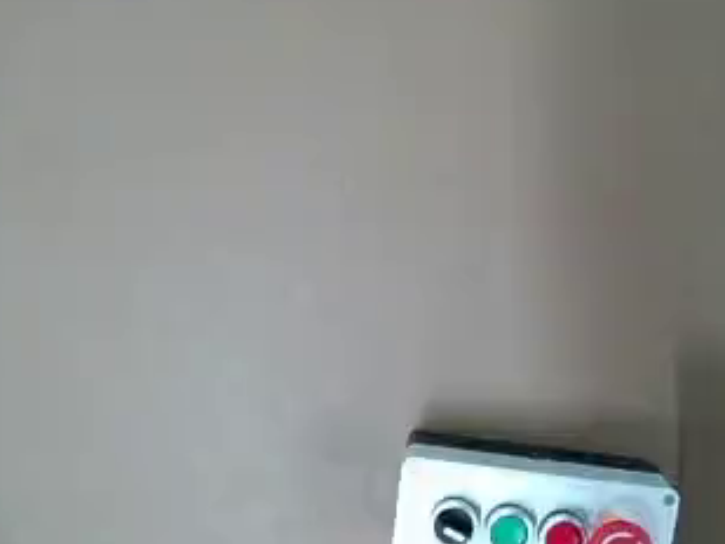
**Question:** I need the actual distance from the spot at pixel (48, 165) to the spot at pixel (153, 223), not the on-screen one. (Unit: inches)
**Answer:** ~3.0 in

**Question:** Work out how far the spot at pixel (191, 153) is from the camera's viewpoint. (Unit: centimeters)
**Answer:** ~60.8 cm

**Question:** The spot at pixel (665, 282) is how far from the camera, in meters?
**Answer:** ~0.584 m

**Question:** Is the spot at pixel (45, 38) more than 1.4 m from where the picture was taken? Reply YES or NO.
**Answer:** NO

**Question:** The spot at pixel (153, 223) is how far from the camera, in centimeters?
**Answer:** ~61.4 cm

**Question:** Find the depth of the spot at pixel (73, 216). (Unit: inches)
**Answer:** ~24.3 in

